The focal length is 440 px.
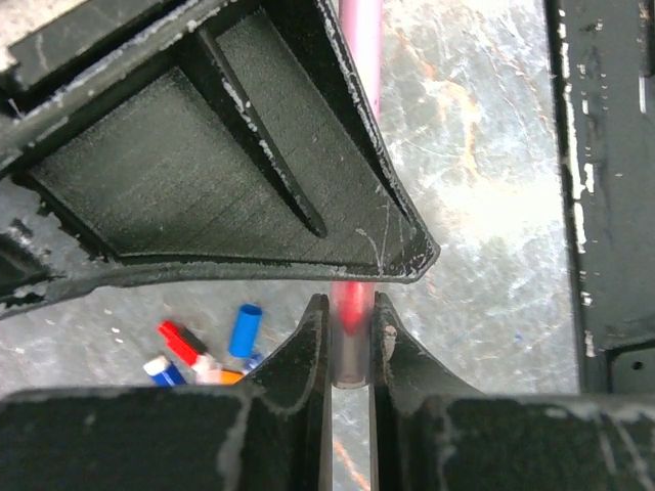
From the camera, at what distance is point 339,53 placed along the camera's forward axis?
0.084 metres

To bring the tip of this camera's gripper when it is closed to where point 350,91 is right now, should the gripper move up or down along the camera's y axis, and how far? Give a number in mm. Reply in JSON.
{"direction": "up", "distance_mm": 50}

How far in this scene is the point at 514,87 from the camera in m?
0.231

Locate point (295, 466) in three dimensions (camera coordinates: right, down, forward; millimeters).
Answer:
(-3, 23, 45)

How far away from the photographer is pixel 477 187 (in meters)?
0.247

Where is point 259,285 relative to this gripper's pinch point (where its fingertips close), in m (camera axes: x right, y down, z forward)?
(-0.051, 0.006, 0.131)

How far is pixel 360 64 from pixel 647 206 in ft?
0.714

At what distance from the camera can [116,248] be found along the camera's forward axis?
0.078 metres

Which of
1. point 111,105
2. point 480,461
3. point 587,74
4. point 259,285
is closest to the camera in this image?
point 480,461

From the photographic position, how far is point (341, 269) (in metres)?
0.103

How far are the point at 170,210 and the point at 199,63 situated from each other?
0.026 metres

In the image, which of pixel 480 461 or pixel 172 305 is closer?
pixel 480 461

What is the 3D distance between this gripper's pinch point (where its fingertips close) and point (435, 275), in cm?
12.8

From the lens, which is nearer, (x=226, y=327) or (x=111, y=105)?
(x=111, y=105)

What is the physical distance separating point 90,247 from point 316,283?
20.7 cm

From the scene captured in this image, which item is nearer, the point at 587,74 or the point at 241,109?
the point at 241,109

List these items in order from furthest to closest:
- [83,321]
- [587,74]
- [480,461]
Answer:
[83,321] > [587,74] > [480,461]

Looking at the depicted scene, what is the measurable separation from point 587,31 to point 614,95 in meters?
0.037

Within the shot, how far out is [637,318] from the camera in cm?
25.3

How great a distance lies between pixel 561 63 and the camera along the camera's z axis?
22.5cm

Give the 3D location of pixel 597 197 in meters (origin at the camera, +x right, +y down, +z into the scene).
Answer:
(0.153, -0.027, 0.240)

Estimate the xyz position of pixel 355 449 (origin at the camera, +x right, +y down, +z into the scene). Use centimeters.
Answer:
(0.6, 4.3, 9.2)

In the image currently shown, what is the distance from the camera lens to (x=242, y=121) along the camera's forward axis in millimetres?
81

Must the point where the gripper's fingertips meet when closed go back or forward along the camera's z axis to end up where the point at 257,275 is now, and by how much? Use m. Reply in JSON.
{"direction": "back", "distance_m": 0.058}

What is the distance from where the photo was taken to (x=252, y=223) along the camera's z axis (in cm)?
9.1

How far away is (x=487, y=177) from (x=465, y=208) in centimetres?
2.1

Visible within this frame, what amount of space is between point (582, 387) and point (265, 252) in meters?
0.266
